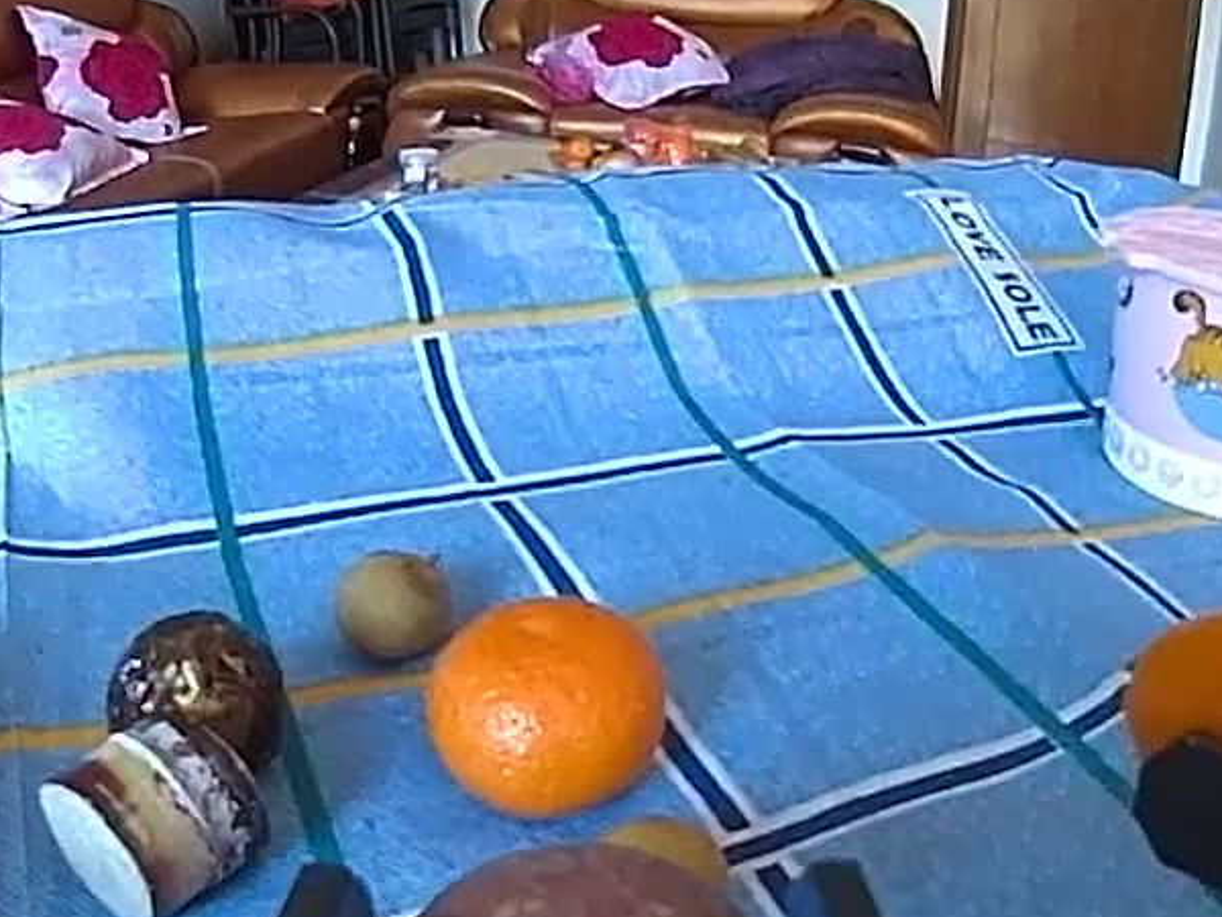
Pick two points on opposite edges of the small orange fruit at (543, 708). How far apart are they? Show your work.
Physical span ≈ 4.6 cm
Endpoints: (426, 708), (664, 708)
Span in pixels = 664 - 426 = 238 px
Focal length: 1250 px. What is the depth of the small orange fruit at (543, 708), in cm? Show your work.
Depth = focal length · physical span / span in pixels = 1250 · 4.6 / 238 = 24.2 cm
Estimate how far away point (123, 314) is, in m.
0.39
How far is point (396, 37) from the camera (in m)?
3.67
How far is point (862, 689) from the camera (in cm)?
28.1
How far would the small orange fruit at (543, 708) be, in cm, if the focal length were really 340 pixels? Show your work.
Depth = focal length · physical span / span in pixels = 340 · 4.6 / 238 = 6.6 cm
